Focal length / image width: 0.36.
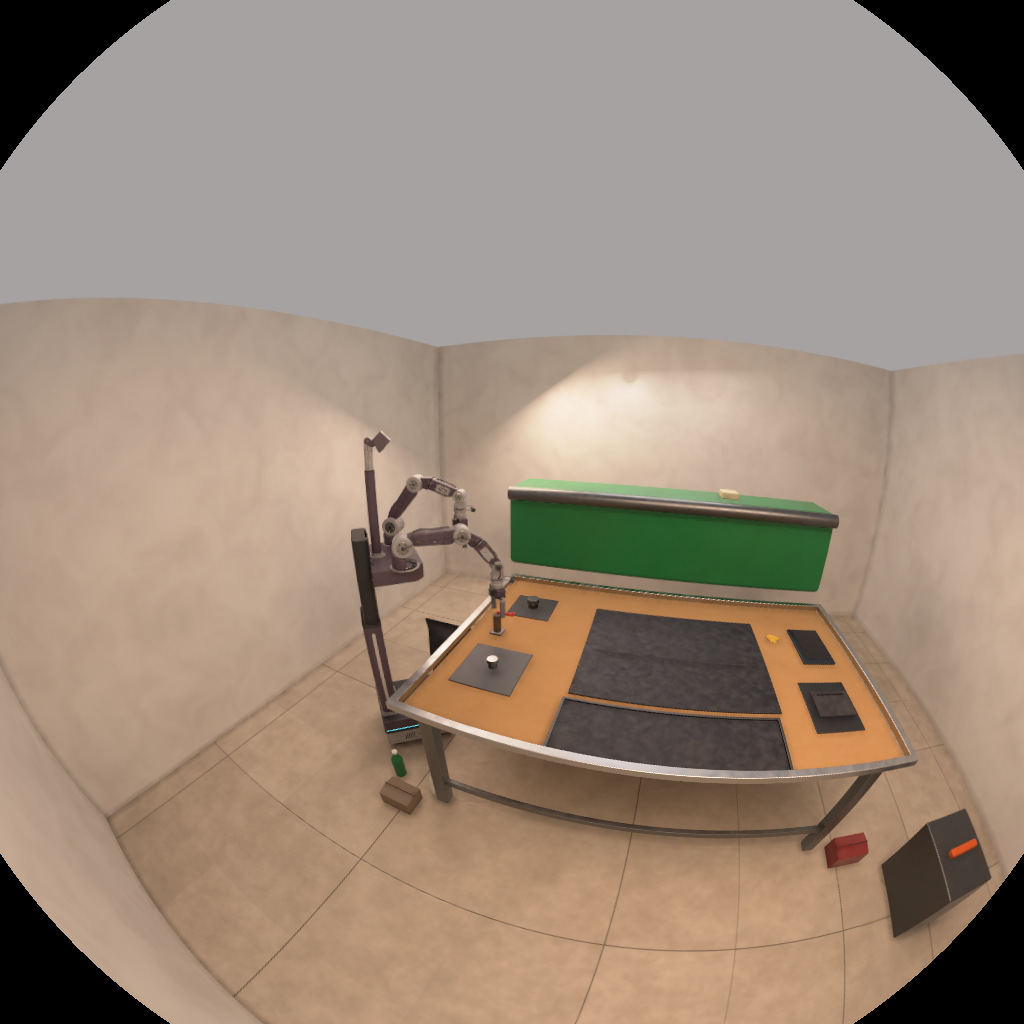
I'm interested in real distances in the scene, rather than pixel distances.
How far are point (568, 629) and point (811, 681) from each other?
4.494 ft

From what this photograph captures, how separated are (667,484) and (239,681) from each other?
13.371 ft

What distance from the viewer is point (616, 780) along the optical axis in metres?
1.695

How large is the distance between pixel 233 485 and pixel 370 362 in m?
1.688

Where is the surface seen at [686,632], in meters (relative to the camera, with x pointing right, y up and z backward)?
(0.977, -0.675, -1.847)

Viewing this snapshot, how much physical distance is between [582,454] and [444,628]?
222.3 centimetres

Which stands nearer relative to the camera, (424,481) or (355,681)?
(424,481)

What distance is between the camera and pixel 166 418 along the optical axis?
1.393 meters

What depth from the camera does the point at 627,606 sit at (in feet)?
7.229

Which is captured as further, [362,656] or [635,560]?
[362,656]

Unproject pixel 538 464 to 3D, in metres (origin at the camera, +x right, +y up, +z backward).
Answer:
(0.282, 0.506, -3.922)

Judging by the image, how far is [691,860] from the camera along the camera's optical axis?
3.563 ft

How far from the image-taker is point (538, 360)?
3645mm

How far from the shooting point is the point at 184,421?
151.2 centimetres

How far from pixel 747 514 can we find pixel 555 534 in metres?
1.389

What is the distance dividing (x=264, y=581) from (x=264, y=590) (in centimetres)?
6.6

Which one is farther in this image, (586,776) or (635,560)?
(635,560)

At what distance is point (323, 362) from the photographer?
2.494m

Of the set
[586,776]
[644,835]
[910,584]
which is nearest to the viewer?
[644,835]

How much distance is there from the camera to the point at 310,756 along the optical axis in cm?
174.5

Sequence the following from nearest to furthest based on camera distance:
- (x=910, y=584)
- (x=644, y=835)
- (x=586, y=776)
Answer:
(x=644, y=835) → (x=586, y=776) → (x=910, y=584)

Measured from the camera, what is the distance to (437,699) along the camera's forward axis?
1422mm

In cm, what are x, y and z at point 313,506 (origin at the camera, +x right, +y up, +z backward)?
(-154.4, 4.3, -260.5)
